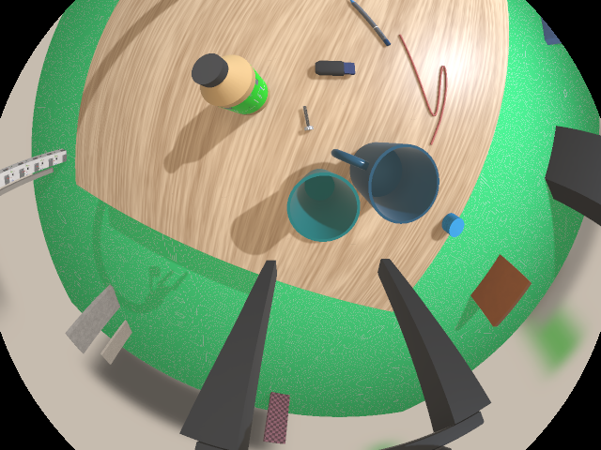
The bolt near column 307, row 120 appears at a camera distance of 23.6 cm.
The camera is separated from the plug near column 334, row 67 by 19.9 cm.
In the depth comparison of the pen near column 371, row 22 and the bottle near column 231, row 83, the closer one is the bottle.
